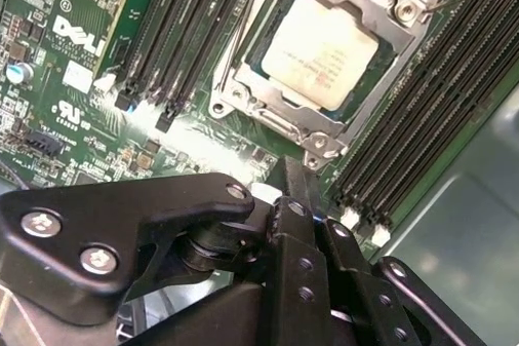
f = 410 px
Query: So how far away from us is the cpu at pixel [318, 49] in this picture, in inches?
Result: About 7.3 in from the camera.
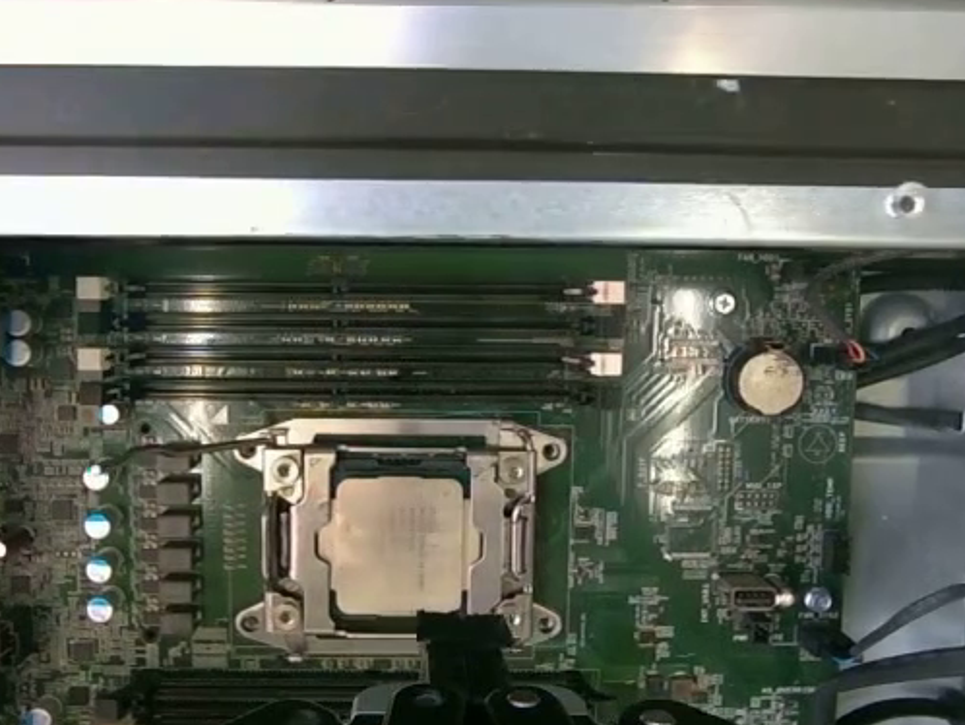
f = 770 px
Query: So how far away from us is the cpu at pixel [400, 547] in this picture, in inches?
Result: About 9.3 in from the camera.
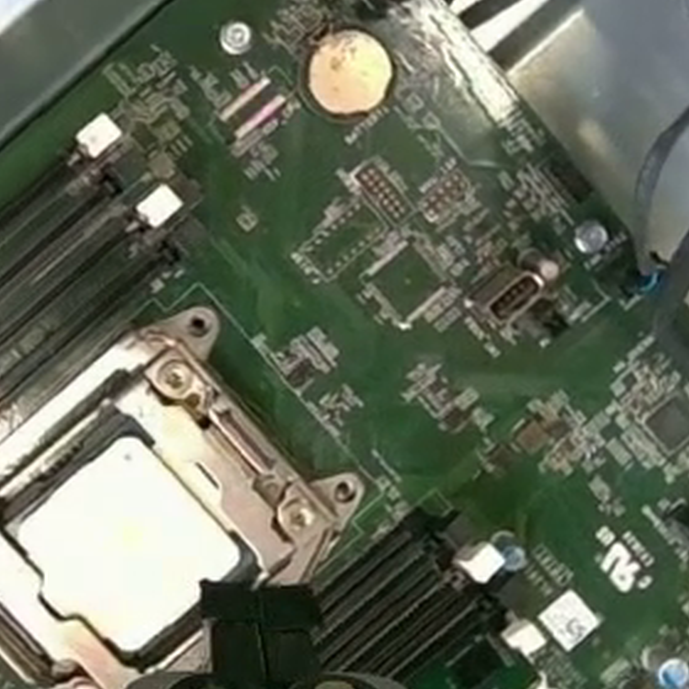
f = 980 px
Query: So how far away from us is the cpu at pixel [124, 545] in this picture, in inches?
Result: About 9.3 in from the camera.
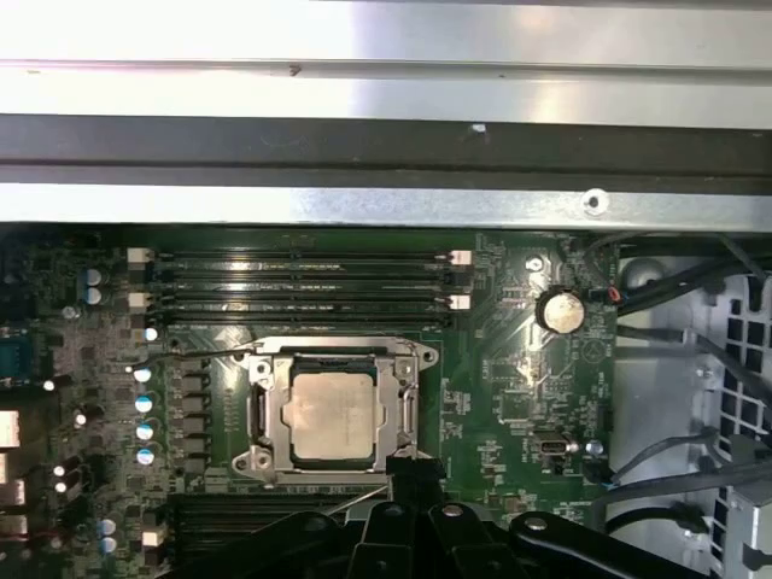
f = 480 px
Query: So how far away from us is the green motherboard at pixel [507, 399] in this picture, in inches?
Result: About 9.7 in from the camera.
